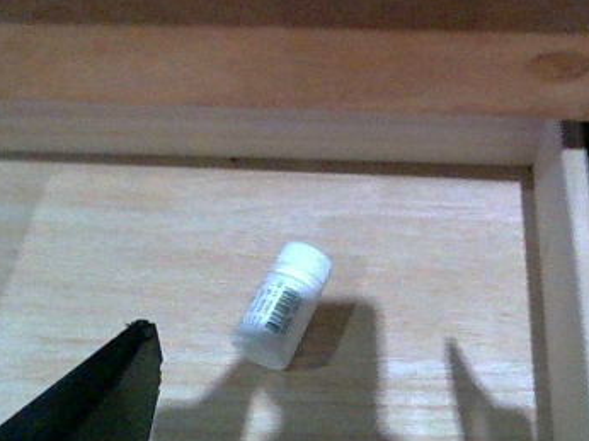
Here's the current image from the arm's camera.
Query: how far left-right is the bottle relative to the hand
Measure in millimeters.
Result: It's 57mm to the left.
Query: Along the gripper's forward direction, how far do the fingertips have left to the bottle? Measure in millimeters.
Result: 158mm more.
